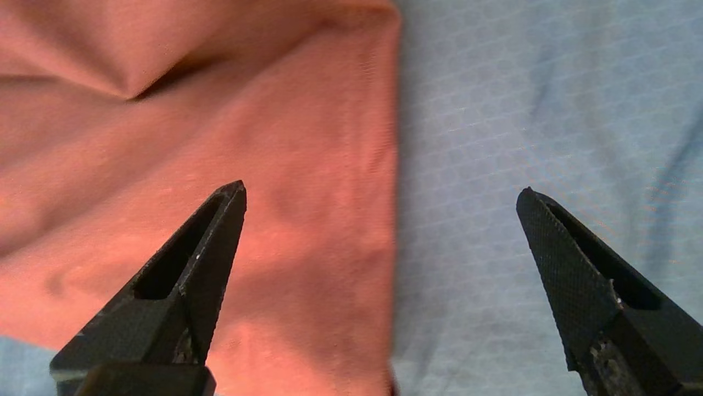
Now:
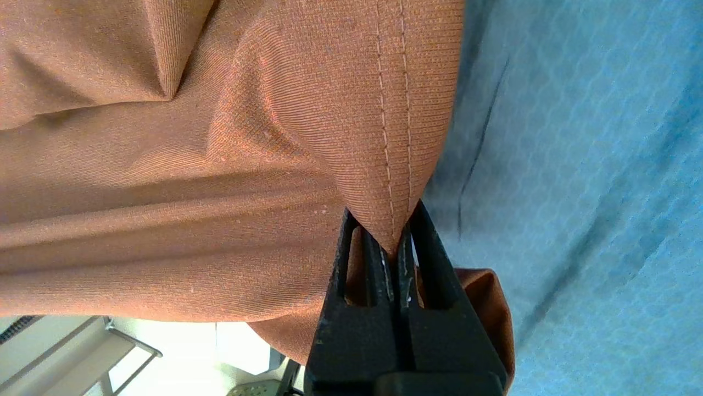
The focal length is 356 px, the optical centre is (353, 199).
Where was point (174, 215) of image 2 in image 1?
out of view
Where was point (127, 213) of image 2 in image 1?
out of view
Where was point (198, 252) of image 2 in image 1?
out of view
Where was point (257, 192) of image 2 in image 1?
out of view
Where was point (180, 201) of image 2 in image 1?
out of view
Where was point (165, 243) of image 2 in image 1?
out of view
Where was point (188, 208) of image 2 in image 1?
out of view
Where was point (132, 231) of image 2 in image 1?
out of view
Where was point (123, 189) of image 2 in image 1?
out of view
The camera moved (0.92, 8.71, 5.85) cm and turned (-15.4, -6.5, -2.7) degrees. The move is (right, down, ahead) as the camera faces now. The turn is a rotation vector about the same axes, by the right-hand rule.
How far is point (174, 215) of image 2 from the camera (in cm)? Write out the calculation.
Match in image 1: out of view, so can't triangulate
Estimated depth ≈ 18.2 cm
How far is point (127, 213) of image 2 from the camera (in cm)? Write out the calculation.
Match in image 1: out of view, so can't triangulate
Estimated depth ≈ 18.7 cm
